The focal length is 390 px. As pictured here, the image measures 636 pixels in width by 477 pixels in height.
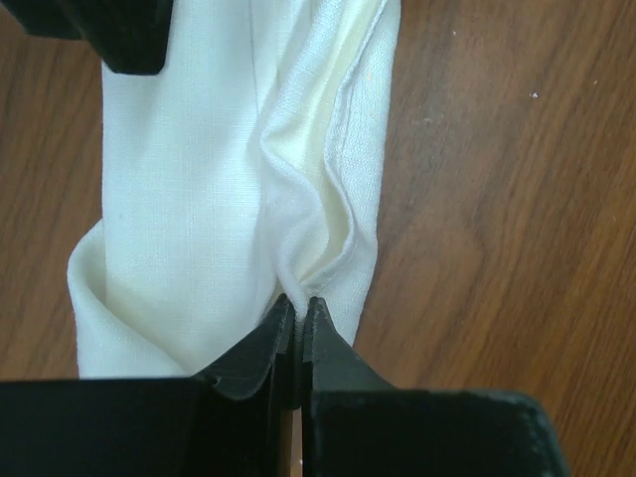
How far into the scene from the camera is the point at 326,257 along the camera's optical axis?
0.502 ft

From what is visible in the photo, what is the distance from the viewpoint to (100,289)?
152 mm

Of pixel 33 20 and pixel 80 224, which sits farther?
pixel 80 224

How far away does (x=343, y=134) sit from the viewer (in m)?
0.158

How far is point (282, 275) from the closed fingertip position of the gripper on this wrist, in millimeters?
14

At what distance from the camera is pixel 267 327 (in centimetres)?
10.8

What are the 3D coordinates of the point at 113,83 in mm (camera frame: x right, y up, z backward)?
(-84, 63, -153)

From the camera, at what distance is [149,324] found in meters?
0.153

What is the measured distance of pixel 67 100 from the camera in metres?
0.159

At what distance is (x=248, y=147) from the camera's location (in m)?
0.157

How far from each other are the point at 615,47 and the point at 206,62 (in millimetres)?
185

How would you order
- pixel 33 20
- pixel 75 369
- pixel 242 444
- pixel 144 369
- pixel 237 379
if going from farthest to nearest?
pixel 75 369 → pixel 144 369 → pixel 33 20 → pixel 237 379 → pixel 242 444

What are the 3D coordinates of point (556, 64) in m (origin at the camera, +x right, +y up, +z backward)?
(0.107, 0.082, -0.176)

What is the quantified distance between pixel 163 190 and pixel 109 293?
0.046m

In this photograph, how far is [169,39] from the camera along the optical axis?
15.1cm

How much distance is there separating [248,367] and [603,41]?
210 millimetres

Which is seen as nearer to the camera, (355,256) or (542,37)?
(355,256)

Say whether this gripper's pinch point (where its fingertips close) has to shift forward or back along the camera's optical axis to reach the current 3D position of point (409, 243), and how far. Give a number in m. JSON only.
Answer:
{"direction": "forward", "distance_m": 0.030}

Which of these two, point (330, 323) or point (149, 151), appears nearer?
point (330, 323)

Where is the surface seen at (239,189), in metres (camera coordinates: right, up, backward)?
(-0.034, 0.021, -0.157)

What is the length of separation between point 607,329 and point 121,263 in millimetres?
229

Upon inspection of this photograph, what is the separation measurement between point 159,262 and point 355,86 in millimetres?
106

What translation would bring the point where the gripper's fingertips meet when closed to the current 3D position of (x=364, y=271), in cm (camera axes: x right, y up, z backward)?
(2.4, 1.2, -0.7)

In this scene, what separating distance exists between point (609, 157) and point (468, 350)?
0.114m

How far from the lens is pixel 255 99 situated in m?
0.157

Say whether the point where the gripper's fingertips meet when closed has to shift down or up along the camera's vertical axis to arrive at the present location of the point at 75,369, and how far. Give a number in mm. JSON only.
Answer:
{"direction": "down", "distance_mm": 32}

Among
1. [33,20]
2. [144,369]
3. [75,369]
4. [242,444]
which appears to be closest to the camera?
[242,444]
